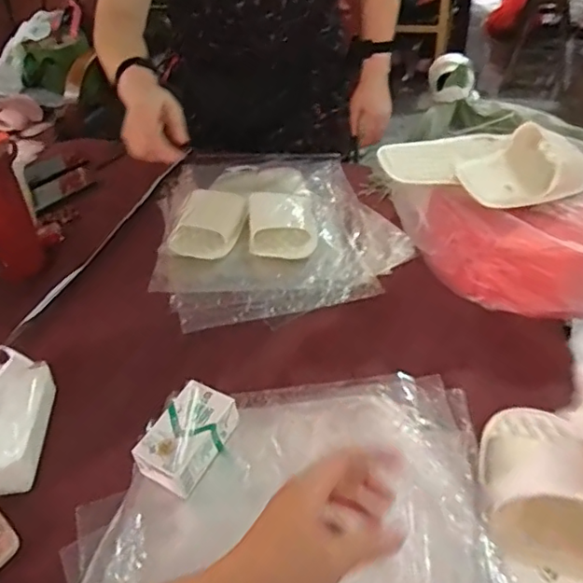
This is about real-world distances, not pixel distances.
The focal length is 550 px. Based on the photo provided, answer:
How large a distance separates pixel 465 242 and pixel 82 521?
1.833ft

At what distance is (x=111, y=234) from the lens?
0.882 meters

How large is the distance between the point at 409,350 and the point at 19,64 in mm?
1511

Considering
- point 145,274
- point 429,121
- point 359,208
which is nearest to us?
point 145,274

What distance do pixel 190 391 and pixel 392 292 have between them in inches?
12.40

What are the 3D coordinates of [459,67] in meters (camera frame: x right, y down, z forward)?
(0.389, -0.530, 1.290)

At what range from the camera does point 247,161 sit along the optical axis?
102.9 centimetres

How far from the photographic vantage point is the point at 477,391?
2.282ft

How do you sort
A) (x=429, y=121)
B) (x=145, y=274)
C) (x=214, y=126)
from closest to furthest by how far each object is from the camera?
(x=145, y=274)
(x=214, y=126)
(x=429, y=121)

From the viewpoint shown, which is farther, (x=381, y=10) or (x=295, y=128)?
(x=295, y=128)

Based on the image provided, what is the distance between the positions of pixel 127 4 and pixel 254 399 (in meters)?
0.621

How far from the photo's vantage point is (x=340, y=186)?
98.0 centimetres

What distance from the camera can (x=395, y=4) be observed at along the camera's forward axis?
3.301ft

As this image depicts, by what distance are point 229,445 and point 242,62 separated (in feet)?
2.257

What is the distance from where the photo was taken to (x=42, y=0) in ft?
5.323

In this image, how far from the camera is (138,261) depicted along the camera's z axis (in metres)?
0.841

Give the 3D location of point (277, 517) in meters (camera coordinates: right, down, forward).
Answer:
(-0.011, 0.135, 0.361)

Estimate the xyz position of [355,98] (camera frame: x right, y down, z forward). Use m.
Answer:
(0.123, -0.378, 1.052)

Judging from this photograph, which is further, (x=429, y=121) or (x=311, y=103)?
(x=429, y=121)

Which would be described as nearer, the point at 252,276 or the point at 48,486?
the point at 48,486

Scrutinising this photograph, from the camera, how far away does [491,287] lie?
768 mm

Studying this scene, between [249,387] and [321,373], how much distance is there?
9.1 centimetres

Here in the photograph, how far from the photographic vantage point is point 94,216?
2.959ft
